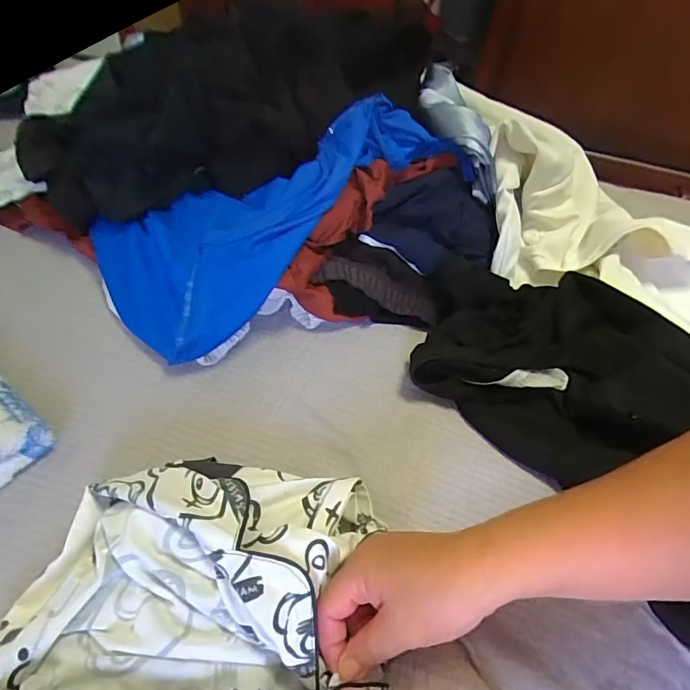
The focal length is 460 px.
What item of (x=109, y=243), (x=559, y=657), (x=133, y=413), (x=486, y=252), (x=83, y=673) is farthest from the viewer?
(x=486, y=252)

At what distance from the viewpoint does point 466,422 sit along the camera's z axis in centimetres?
44.9

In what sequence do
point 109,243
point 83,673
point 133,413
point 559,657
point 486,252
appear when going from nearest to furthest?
point 83,673 → point 559,657 → point 133,413 → point 109,243 → point 486,252

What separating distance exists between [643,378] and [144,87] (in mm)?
601

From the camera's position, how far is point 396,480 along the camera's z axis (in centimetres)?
40.3

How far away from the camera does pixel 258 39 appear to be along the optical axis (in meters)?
0.536

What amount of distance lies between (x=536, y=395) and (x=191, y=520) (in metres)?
0.328

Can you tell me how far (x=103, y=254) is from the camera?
499 millimetres

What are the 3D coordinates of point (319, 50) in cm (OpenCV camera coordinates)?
(-3.1, -36.1, 55.9)

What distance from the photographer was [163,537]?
0.298 meters

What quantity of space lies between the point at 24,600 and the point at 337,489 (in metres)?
0.225

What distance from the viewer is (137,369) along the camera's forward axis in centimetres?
45.9

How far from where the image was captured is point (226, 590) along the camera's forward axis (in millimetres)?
283

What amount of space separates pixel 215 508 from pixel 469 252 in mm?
402

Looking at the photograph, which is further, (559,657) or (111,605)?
(559,657)

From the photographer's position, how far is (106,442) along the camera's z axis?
404mm

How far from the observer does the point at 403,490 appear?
1.306 ft

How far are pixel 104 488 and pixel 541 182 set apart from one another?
0.581 metres

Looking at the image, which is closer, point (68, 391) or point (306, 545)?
point (306, 545)

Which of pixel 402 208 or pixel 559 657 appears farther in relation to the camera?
pixel 402 208

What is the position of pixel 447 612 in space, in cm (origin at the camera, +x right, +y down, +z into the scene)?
(5.5, 14.4, 24.6)

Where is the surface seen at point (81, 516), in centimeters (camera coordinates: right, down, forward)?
(-19.2, 12.5, 33.2)

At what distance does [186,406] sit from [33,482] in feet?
0.433
